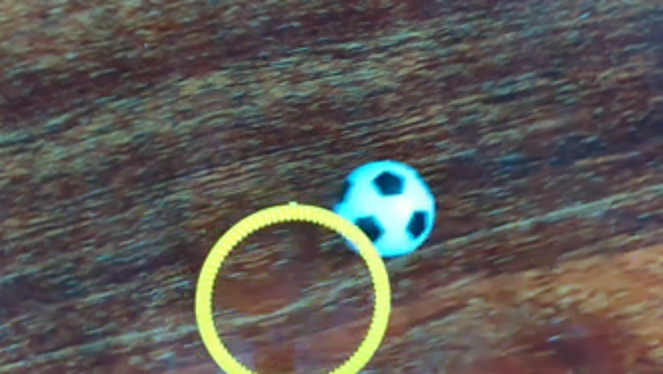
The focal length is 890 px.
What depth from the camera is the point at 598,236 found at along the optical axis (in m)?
0.332

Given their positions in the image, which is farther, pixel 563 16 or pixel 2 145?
pixel 563 16

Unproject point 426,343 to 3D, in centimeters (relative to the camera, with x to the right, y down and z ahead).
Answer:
(3.4, 5.7, 32.6)

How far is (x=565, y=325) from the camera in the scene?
0.332 m

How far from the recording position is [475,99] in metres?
0.324

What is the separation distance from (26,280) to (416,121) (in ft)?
0.485

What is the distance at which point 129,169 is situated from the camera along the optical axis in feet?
1.017

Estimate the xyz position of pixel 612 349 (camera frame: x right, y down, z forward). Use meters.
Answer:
(0.104, 0.060, 0.335)

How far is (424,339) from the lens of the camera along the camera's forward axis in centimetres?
32.6

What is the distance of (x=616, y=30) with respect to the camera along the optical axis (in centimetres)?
32.9

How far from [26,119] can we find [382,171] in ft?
0.412

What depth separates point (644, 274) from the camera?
33.5cm

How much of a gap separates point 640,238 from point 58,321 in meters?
0.212

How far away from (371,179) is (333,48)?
4.8cm

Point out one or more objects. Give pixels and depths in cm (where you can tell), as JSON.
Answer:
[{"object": "bubble ring", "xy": [293, 301]}, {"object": "ball", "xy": [388, 206], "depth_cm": 32.1}]

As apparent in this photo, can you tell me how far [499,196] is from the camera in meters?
0.327
